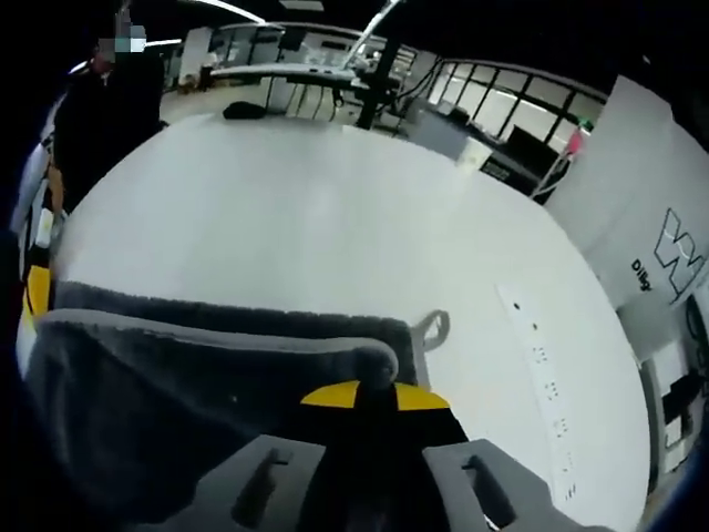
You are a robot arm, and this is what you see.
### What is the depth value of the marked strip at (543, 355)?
18.7 cm

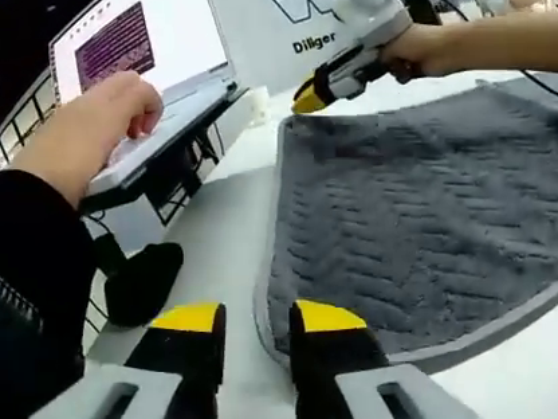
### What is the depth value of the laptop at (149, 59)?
31.8 cm

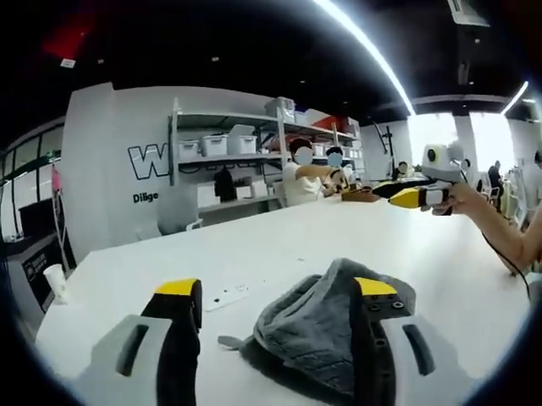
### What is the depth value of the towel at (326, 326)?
14.7 cm

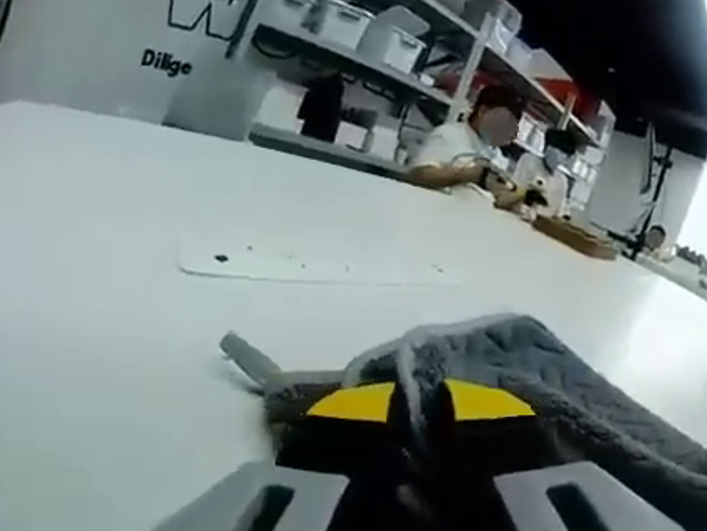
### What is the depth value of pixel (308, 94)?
216.0 cm

